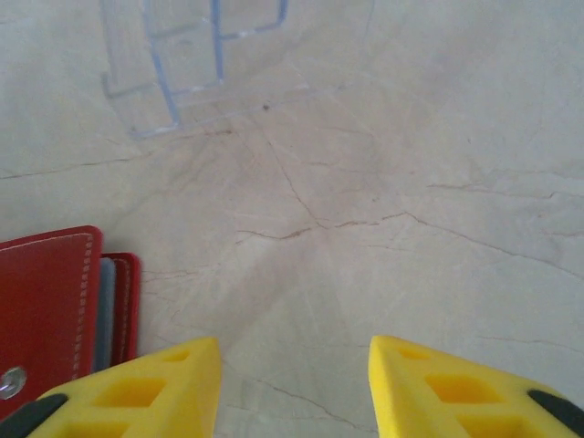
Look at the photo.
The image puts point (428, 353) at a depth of 3.1 in.
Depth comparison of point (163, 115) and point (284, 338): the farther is point (163, 115).
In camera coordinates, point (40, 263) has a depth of 5.2 in.
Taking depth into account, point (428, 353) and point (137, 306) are 4.4 in apart.
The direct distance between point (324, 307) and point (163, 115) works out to 4.3 in.
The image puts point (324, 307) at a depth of 5.5 in.
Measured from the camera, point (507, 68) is 6.2 in away.
